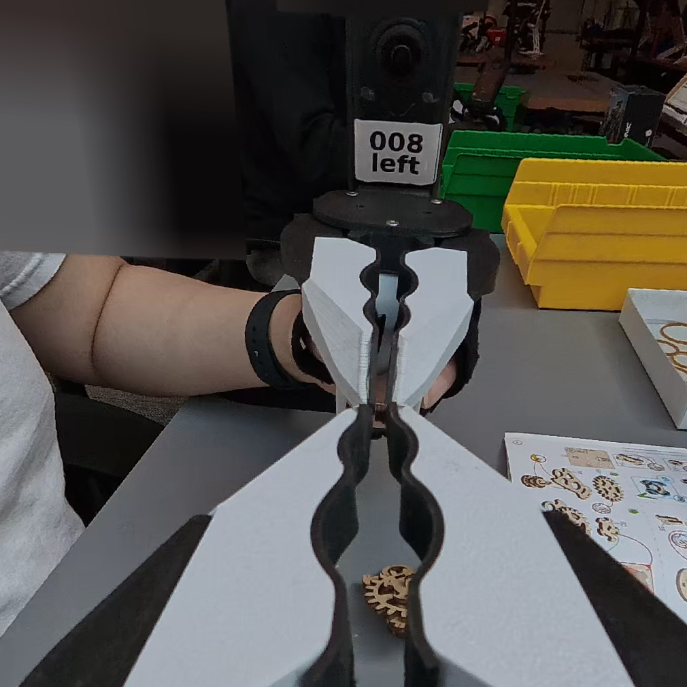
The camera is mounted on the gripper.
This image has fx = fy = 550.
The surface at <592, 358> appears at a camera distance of 47 cm.
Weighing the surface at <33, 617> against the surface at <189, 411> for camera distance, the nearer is the surface at <33, 617>.
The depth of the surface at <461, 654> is 6 cm.
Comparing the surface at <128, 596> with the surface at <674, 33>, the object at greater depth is the surface at <674, 33>.
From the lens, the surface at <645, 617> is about 7 cm away.
